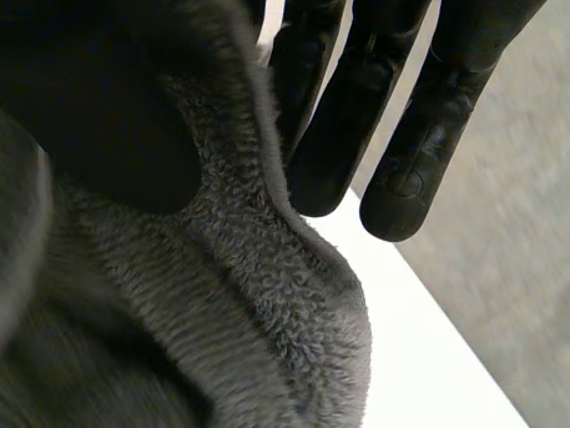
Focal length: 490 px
Q1. What is the Euclidean distance between the surface at <428, 312> and the surface at <477, 320> (cm)? Tell me briefly.
A1. roughly 5.7cm

Q2. Measure the surface at <454, 270> to the surface at <544, 381>, straight line. In cm, please. Answer in a sentence.
A2. I'd say 14.3cm.

Q3. Range to the surface at <437, 316> (cm)? Tell me briefly.
A3. Around 55.3cm.

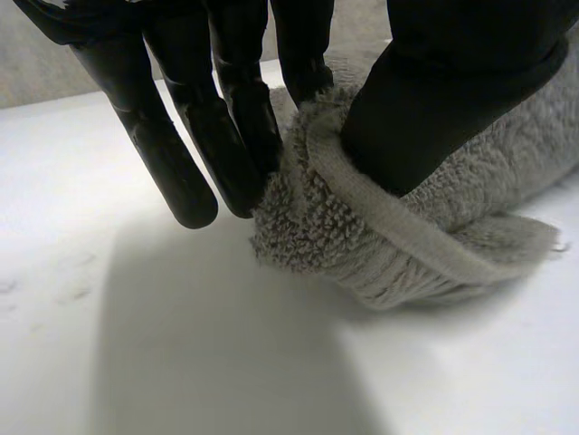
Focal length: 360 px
Q4. What is the Euclidean distance between the surface at <63, 61> and the surface at <14, 75> (cm)? Tell me briefly.
A4. roughly 8.1cm

Q5. Measure the surface at <54, 81> to the surface at <15, 110>, straight line. In cm, please. Answer in a sentence.
A5. I'd say 8.3cm.

Q6. Range to the surface at <14, 75> (cm)? Tell me briefly.
A6. Around 58.3cm.

